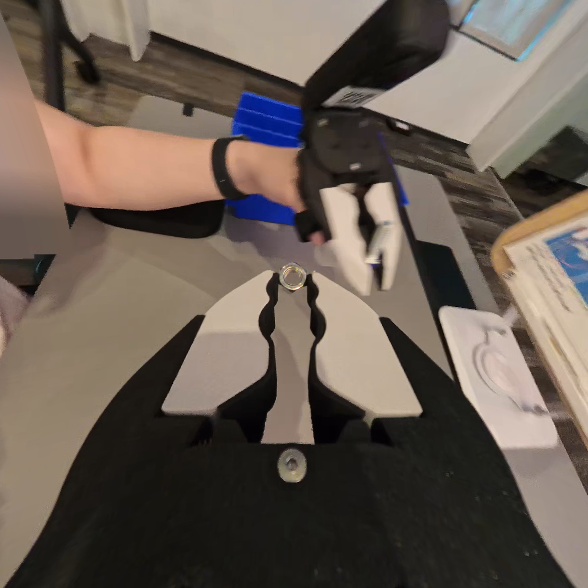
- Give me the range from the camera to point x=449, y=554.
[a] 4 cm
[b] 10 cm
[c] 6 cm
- a
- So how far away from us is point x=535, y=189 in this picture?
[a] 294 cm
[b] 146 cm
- a
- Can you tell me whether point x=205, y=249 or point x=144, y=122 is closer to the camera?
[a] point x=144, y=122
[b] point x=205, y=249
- b
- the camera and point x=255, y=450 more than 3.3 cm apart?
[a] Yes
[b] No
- a
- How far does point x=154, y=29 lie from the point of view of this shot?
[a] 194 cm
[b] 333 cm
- a
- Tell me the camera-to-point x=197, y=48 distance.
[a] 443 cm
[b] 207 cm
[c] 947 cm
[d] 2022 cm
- b
